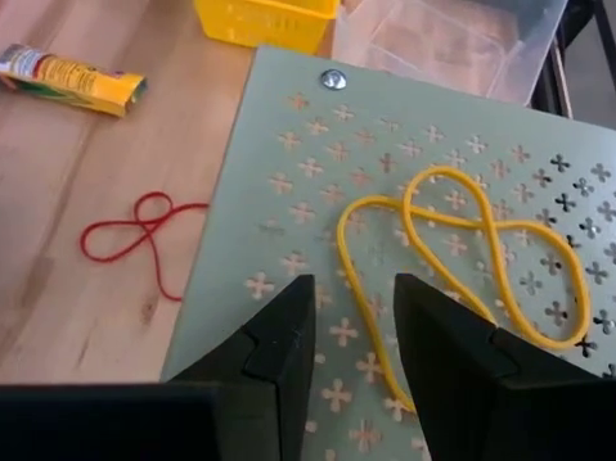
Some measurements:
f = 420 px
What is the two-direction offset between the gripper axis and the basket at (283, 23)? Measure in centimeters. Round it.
4 centimeters left, 9 centimeters up
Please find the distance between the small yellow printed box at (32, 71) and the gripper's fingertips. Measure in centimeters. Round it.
29 centimeters
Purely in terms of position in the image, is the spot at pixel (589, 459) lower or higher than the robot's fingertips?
lower
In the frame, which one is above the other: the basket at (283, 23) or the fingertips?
the basket at (283, 23)
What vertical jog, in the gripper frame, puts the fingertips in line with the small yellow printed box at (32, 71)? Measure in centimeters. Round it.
6 centimeters up
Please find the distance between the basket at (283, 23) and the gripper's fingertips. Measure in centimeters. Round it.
27 centimeters
